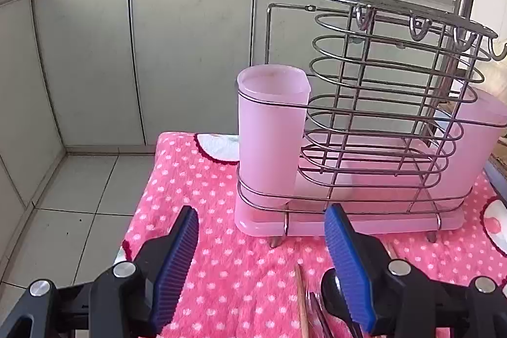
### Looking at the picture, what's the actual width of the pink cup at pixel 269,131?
Around 2.1 inches across.

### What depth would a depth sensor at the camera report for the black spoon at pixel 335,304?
Approximately 9.3 inches.

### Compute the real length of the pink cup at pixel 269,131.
It comes to about 5.5 inches.

